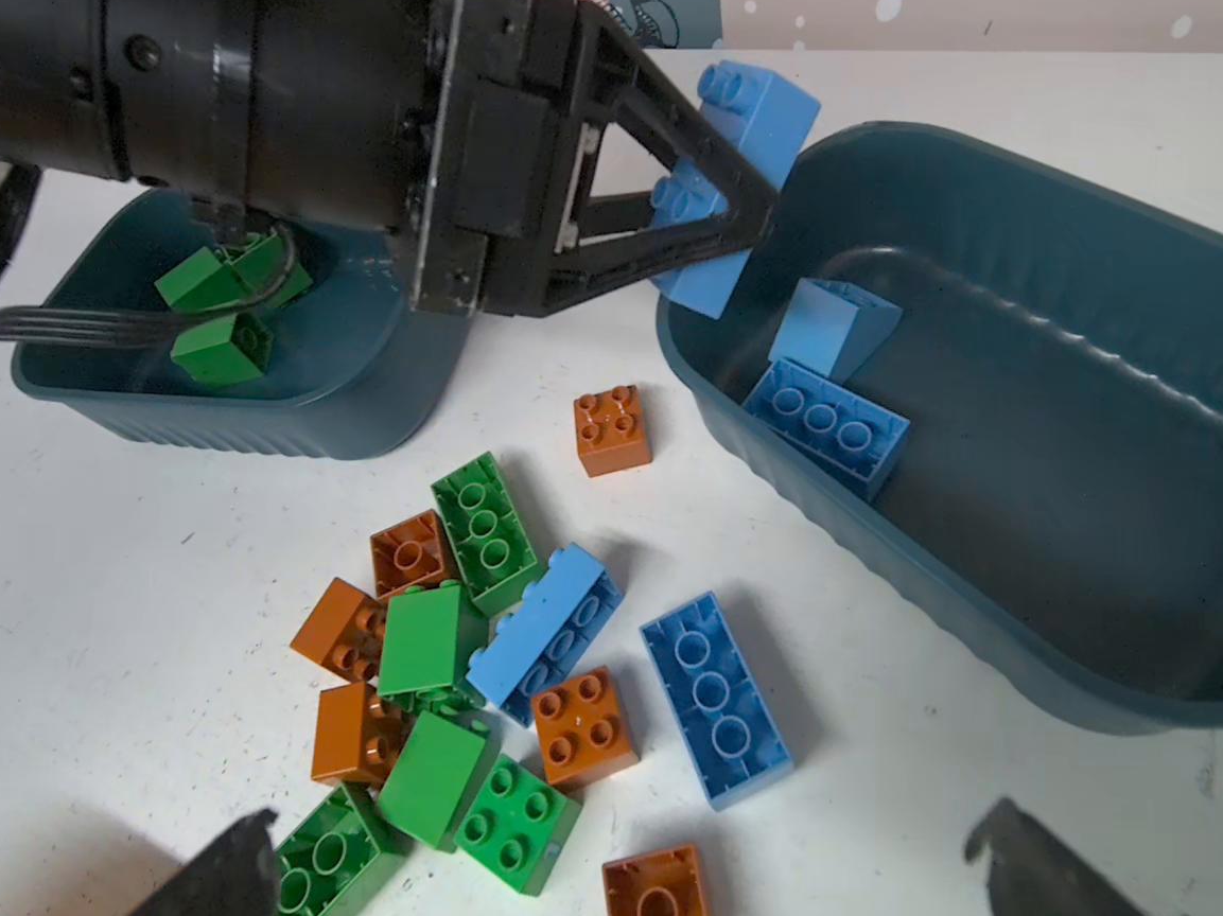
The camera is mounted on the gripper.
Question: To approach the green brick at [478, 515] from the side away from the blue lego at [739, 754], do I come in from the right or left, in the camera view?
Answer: left

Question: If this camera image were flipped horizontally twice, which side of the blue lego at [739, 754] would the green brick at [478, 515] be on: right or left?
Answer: left

